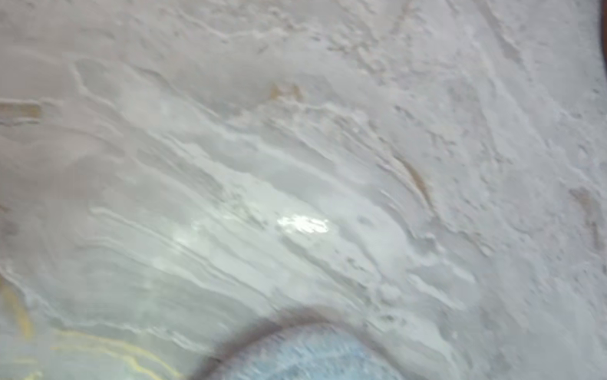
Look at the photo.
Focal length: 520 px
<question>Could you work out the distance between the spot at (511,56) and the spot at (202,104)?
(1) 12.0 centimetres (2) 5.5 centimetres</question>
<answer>1</answer>
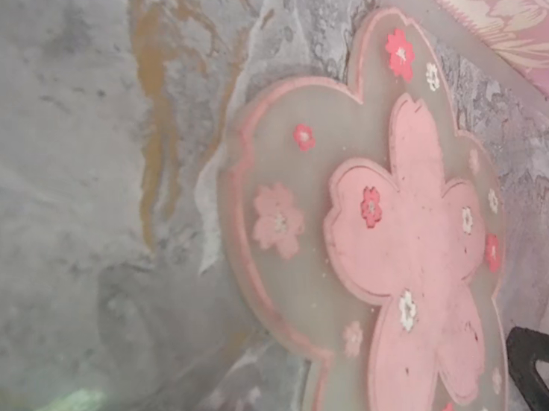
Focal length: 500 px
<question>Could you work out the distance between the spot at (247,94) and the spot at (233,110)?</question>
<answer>0.6 centimetres.</answer>
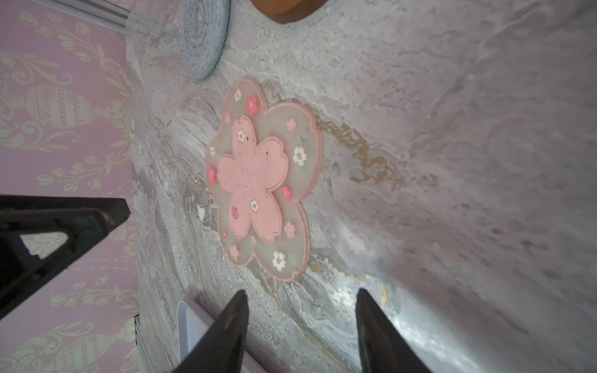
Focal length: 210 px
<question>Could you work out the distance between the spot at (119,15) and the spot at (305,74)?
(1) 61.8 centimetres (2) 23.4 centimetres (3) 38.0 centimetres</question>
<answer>1</answer>
